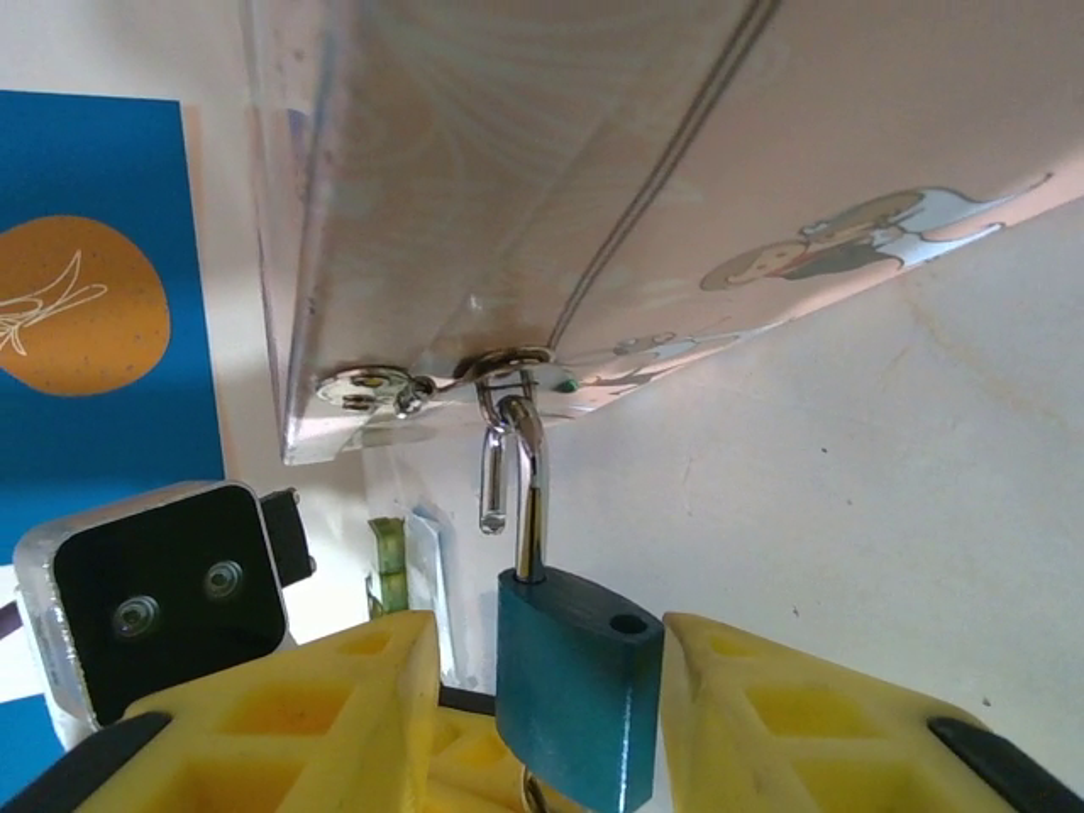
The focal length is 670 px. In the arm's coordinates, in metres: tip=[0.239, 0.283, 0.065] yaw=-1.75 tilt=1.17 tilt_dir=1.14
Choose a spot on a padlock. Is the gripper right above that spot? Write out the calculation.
Padlock: at (576, 705)
Spot straight below the gripper: (548, 644)
Error right in the image ≈ 0.009 m
Error up in the image ≈ -0.003 m
Image right, in the arm's axes = (cos(yaw), sin(yaw)) = (cos(-1.75), sin(-1.75)) = (-0.178, -0.984)
Image up, in the arm's axes = (-sin(yaw), cos(yaw)) = (0.984, -0.178)
Move = error right × image right + error up × image up = 0.009 × (-0.178, -0.984) + (-0.003) × (0.984, -0.178) = (-0.005, -0.008) m
New position = tip + move = (0.239, 0.283) + (-0.005, -0.008) = (0.234, 0.275) m
Distance to move = √((-0.005)² + (-0.008)²) = 0.009 m
Lined up (within 0.02 m)? 0.009 < 0.02, so yes
